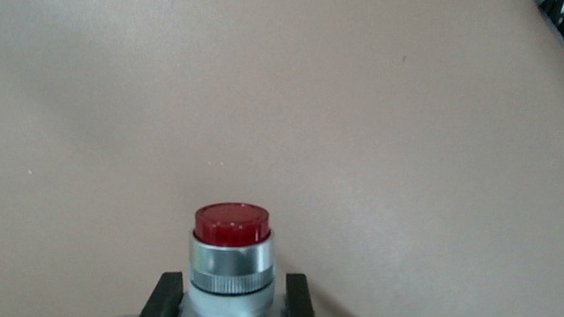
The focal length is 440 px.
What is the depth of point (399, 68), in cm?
36.2
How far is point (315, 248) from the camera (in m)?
0.372
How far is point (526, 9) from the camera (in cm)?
37.0
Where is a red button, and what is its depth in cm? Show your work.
Position in the image: (230, 223)
Edges: (195, 224), (268, 224)
Apparent span = 268 - 195 = 73 px
True span: about 2.2 cm
Depth = focal length * true span / apparent span = 440 * 2.2 / 73 = 13.3 cm
